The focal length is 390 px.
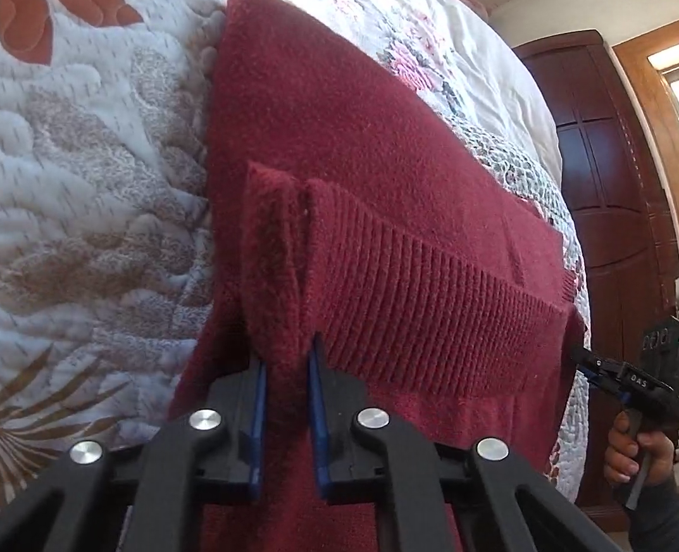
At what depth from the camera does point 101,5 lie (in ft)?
0.36

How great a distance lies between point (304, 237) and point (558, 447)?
630 mm

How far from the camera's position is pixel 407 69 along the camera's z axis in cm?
68.9

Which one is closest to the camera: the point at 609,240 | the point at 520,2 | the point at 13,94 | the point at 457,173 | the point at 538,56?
the point at 13,94

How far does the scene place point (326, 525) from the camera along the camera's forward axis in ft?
0.40

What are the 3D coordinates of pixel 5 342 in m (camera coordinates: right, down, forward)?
(-0.105, 0.024, 0.089)

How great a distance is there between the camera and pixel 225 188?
0.15 meters

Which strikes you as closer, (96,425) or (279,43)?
(96,425)

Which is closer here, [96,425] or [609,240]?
[96,425]

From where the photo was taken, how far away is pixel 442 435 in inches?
6.67

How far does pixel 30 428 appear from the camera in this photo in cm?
9.0

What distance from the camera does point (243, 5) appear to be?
15.6 centimetres

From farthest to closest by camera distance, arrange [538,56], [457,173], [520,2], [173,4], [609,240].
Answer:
[520,2] > [538,56] > [609,240] > [457,173] > [173,4]

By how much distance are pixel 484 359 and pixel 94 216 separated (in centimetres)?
19.0

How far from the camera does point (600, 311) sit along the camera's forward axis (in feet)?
3.36

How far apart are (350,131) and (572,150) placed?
1.37 m

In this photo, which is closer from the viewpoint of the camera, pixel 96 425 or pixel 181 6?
pixel 96 425

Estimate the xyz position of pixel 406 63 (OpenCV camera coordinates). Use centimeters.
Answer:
(14.8, -42.2, 69.6)

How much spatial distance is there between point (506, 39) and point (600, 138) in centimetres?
86.5

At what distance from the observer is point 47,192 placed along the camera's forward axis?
103mm

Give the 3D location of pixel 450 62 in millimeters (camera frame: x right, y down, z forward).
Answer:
(298, -526, 849)

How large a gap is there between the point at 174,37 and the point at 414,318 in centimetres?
16.2

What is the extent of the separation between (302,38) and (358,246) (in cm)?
11.6
